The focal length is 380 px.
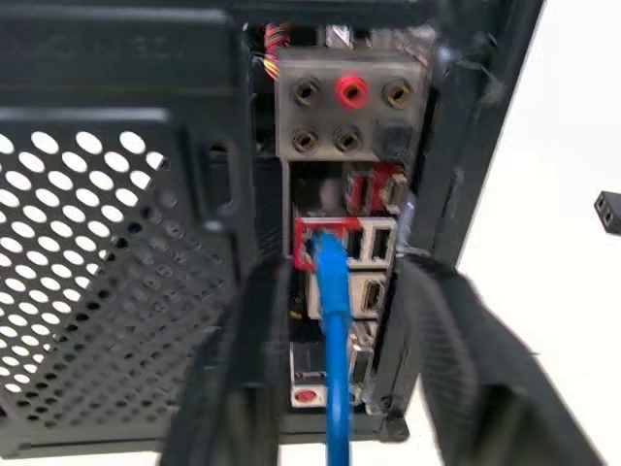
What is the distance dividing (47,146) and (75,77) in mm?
22

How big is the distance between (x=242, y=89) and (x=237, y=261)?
0.182ft

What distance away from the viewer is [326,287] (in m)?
0.10

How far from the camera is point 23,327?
0.13 meters

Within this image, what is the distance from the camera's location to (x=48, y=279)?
0.12 meters

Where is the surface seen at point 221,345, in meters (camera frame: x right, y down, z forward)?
(-0.014, 0.019, 0.065)

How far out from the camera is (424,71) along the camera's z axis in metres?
0.10

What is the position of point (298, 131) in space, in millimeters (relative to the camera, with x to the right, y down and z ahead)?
(-2, -28, 106)

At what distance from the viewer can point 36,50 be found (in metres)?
0.09

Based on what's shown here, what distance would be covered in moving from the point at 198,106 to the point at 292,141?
0.087 ft

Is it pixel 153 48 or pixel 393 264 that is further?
pixel 393 264

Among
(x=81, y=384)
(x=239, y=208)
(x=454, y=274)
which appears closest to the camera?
(x=454, y=274)

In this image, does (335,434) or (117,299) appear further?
(117,299)

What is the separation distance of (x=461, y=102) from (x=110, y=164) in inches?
3.87

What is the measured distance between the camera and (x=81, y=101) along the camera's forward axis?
0.09 meters

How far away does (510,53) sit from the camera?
99 mm

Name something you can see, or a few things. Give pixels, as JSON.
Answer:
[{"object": "red-framed port", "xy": [311, 244]}, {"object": "blue ethernet cable", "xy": [329, 320]}]

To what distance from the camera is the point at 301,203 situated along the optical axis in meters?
0.12
